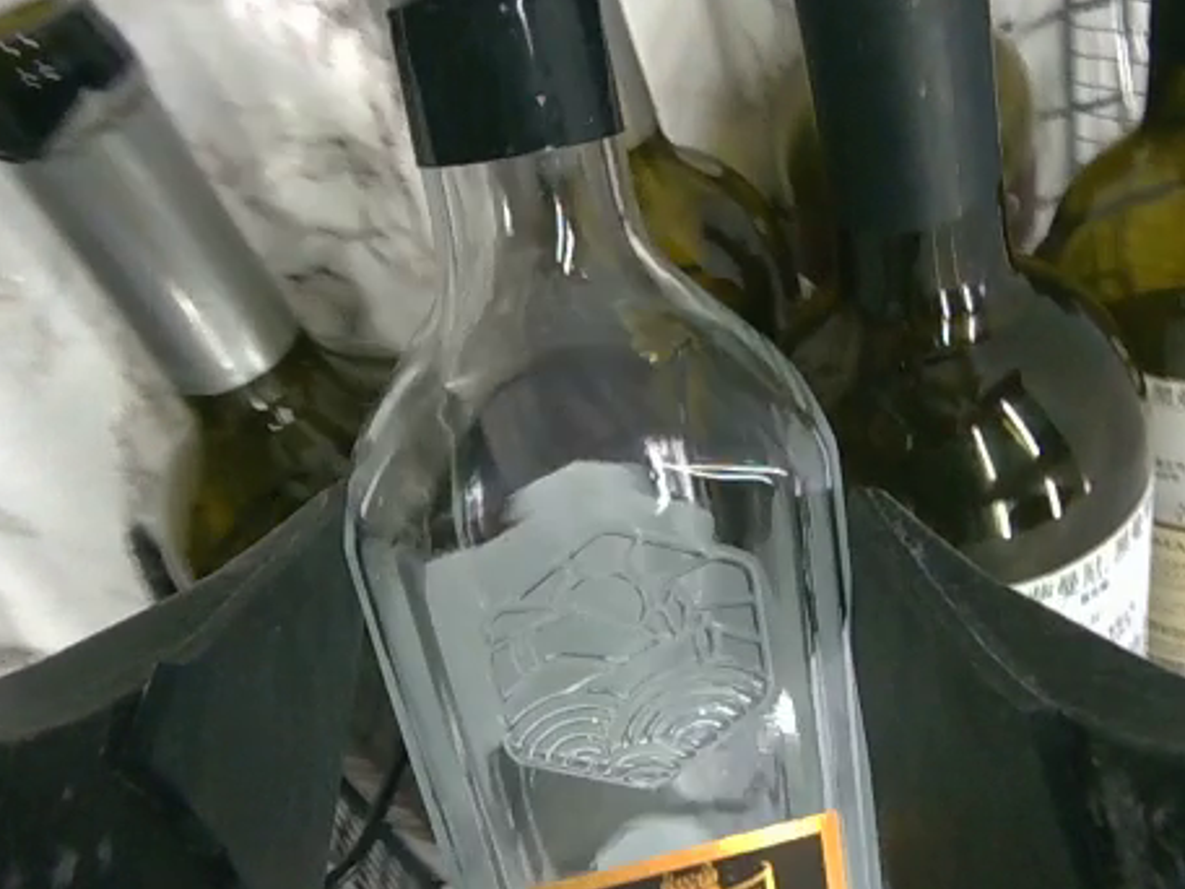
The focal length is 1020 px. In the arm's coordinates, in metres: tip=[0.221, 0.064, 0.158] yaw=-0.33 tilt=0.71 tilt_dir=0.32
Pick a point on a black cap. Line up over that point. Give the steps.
Black cap: at (16, 66)
Going straight down, the gripper lands at: (618, 512)
Gap right in the picture ≈ -0.056 m
Gap up in the picture ≈ 0.059 m
Picture right, in the arm's axes = (cos(yaw), sin(yaw)) = (cos(-0.33), sin(-0.33)) = (0.946, -0.324)
Picture up, in the arm's axes = (-sin(yaw), cos(yaw)) = (0.324, 0.946)
Move = gap right × picture right + gap up × picture up = -0.056 × (0.946, -0.324) + 0.059 × (0.324, 0.946) = (-0.034, 0.074) m
Target = tip + move = (0.221, 0.064) + (-0.034, 0.074) = (0.187, 0.138) m
Distance to move = √((-0.034)² + 0.074²) = 0.081 m
Lined up before moving (within 0.02 m)? 0.081 ≥ 0.02, so no
